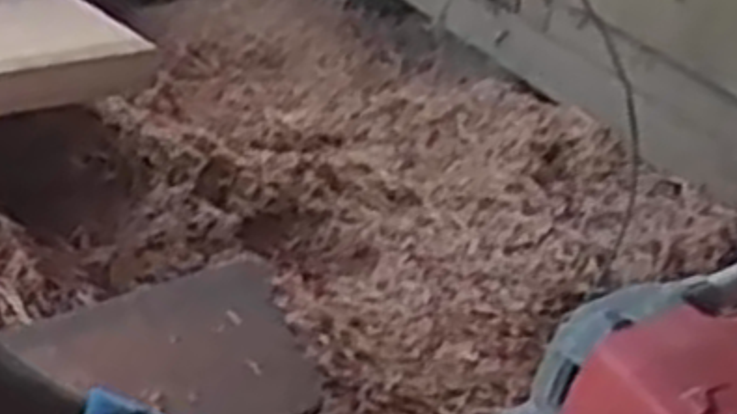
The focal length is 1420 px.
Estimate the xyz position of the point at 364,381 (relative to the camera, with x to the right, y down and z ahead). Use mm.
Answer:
(-3, 143, 1161)

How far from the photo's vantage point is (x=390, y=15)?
1915 mm

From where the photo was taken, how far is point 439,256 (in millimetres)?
1346

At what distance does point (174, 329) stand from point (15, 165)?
0.912 ft

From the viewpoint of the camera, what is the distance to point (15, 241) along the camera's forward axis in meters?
1.116

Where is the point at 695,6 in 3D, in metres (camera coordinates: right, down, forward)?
(0.316, -0.194, 1.371)

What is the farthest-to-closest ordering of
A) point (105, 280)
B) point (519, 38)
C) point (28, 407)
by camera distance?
point (519, 38)
point (105, 280)
point (28, 407)

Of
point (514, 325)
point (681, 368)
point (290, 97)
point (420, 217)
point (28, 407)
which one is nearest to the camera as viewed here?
point (28, 407)

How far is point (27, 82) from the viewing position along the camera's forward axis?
1.148m

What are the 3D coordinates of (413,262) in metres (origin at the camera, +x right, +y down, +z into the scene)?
(0.042, 0.052, 1.334)

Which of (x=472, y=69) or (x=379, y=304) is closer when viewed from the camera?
(x=379, y=304)

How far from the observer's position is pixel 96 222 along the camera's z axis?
4.028ft

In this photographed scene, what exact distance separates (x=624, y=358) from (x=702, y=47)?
1.768ft

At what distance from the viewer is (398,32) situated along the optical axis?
1.856 m

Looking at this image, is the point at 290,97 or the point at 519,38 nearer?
the point at 519,38

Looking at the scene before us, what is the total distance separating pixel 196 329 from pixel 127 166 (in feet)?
1.054

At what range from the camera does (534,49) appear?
1.565 metres

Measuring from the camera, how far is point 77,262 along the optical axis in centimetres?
114.1

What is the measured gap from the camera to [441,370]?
1221 mm

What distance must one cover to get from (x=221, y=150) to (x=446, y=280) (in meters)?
0.255

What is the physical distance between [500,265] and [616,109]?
0.247m

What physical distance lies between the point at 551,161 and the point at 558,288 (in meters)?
0.199

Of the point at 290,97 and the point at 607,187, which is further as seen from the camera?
the point at 290,97
